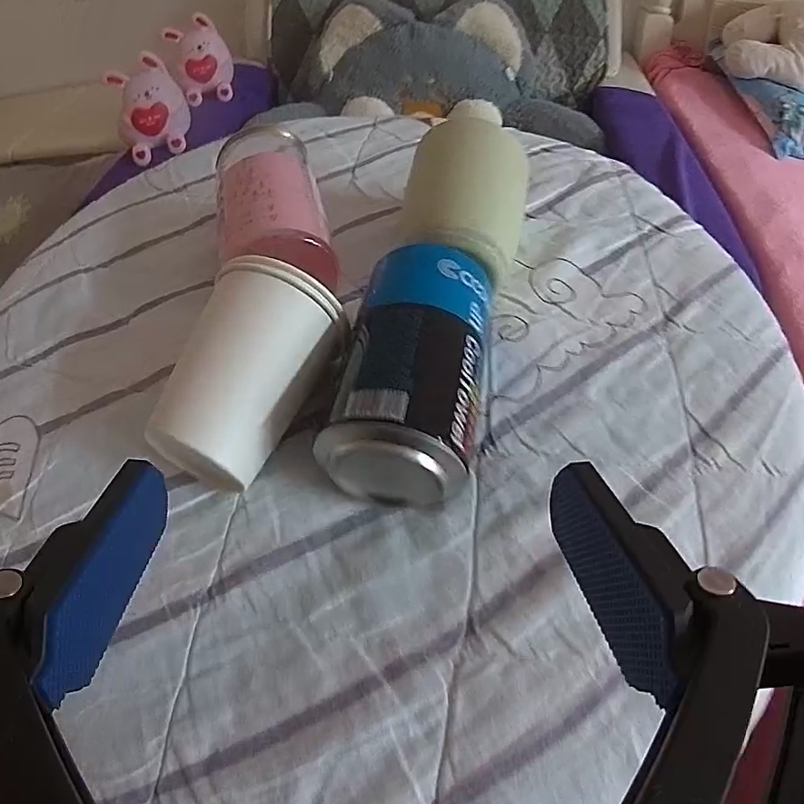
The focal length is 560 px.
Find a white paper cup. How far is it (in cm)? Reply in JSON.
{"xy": [269, 328], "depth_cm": 24.2}
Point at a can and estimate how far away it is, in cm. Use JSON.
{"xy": [401, 439], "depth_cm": 20.3}
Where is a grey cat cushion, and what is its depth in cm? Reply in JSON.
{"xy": [380, 54], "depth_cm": 88.2}
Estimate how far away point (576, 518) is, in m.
0.10
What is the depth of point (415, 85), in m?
0.88
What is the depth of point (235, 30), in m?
1.15
